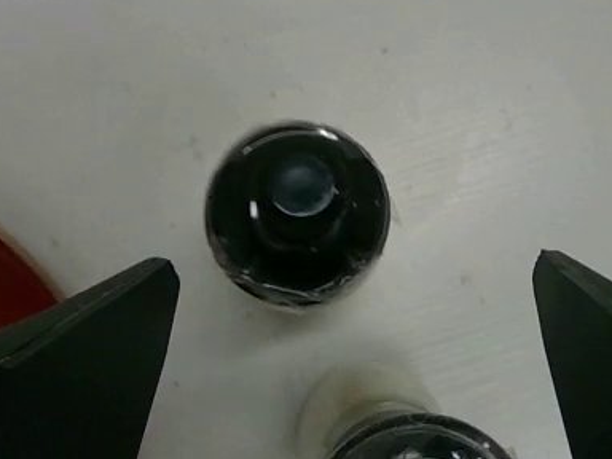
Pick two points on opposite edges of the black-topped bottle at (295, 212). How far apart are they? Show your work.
True size: about 5.9 cm
Edge pixels: (230, 278), (361, 147)
Size in the image = sqrt((361 - 230)^2 + (278 - 147)^2) = 185 px
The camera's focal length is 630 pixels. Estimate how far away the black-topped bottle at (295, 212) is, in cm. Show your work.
Depth = focal length * true size / size in the image = 630 * 5.9 / 185 = 20.1 cm
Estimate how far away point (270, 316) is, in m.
0.297
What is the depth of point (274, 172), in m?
0.192
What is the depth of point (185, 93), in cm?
31.1
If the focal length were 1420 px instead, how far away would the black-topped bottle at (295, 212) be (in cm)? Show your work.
Depth = focal length * true size / size in the image = 1420 * 5.9 / 185 = 45.3 cm
